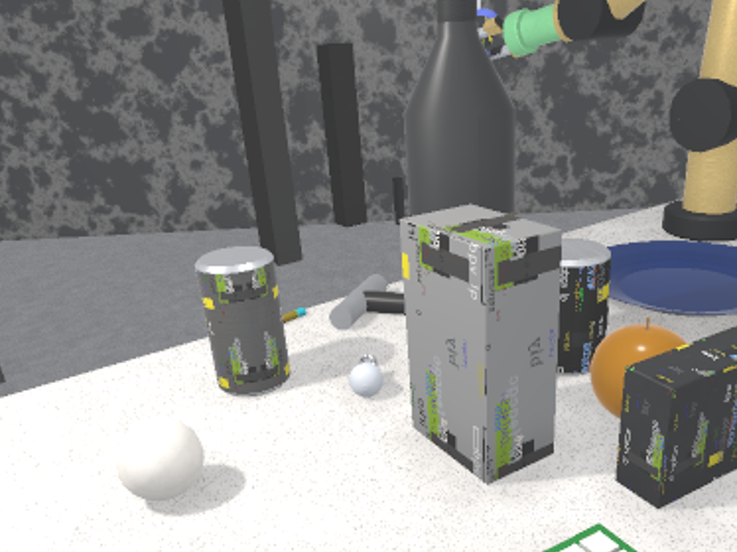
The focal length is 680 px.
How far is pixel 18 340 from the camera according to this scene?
2626 mm

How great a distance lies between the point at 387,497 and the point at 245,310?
21.1 cm

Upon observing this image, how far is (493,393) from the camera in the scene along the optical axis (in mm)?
434

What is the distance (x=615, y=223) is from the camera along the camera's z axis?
1055 millimetres

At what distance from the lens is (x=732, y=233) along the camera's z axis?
92.3 centimetres

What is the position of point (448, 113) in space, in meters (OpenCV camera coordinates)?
(0.059, -0.117, 0.503)

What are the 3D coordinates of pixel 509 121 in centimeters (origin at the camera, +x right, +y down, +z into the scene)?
(10.8, -11.6, 51.8)

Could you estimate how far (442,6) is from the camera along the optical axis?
0.510 m

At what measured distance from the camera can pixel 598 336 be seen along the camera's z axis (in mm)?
585

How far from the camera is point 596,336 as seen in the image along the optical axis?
22.96 inches

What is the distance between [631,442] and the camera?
42.3cm

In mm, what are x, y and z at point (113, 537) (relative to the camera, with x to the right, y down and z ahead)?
(-165, 171, 444)

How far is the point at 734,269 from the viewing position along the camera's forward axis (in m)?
0.798
